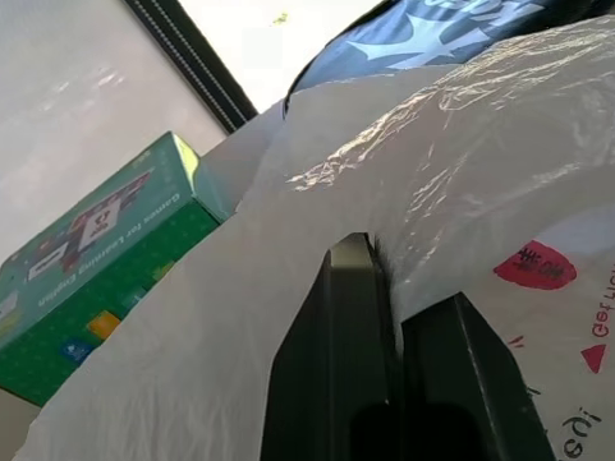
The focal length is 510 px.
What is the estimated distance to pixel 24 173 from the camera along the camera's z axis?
2.412 ft

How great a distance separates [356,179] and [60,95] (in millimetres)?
746

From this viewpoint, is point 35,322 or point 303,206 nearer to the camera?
point 303,206

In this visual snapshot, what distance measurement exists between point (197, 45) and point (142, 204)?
56.5 cm

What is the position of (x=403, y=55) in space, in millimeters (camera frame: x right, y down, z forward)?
(86, -157, 445)

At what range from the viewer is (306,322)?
7.0 cm

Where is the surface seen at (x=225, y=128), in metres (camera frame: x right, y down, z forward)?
(-0.146, -0.184, 0.905)

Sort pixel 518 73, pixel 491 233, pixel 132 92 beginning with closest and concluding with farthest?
pixel 491 233 → pixel 518 73 → pixel 132 92

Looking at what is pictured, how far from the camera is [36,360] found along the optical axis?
0.350m

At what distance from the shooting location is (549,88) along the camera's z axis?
0.094 meters

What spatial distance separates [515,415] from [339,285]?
2.7cm

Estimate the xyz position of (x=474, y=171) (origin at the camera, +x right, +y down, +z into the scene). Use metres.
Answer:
(0.028, -0.010, 0.083)

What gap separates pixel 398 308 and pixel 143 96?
800 millimetres

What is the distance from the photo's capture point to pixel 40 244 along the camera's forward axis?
42.6cm

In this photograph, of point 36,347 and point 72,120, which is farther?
point 72,120

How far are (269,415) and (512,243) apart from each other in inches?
1.67

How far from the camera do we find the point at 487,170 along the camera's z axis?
0.270 feet

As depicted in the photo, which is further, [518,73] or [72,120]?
[72,120]

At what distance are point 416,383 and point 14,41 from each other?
80.1 centimetres

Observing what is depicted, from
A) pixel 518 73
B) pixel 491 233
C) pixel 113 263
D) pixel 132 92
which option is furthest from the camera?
pixel 132 92

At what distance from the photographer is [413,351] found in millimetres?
66

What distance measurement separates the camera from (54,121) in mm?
737

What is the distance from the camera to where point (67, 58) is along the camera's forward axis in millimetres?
727
